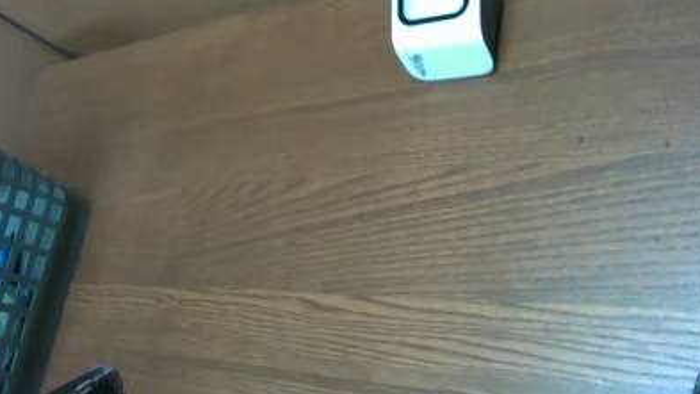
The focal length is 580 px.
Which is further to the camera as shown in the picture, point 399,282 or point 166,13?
point 166,13

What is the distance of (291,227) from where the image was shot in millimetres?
609

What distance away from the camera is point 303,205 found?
0.609 metres

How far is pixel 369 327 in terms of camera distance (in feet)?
1.690

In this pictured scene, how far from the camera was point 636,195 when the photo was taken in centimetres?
42.3

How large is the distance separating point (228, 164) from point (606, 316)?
1.498ft

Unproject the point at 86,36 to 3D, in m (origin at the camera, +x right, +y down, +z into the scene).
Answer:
(-0.440, -0.270, 1.008)

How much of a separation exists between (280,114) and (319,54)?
84 mm

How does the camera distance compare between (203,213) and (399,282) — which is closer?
(399,282)

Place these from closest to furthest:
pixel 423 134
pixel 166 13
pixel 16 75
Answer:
1. pixel 423 134
2. pixel 166 13
3. pixel 16 75

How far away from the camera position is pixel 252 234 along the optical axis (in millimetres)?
636

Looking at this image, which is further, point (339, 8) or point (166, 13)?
point (166, 13)

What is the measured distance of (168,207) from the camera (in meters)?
0.733

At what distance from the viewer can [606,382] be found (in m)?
0.392

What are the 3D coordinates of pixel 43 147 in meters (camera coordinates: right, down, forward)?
(-0.485, -0.080, 0.966)

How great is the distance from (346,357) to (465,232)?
0.153 meters

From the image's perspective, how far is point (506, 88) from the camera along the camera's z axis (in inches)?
20.53

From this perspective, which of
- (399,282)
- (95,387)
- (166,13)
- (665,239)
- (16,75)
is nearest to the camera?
(95,387)

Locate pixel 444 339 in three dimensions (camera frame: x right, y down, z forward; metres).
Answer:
(0.078, 0.117, 0.471)

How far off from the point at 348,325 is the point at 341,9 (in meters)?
0.375

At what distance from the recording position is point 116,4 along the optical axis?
2.908 ft

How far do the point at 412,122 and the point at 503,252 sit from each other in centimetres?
16.9

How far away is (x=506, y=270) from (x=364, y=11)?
1.175 ft
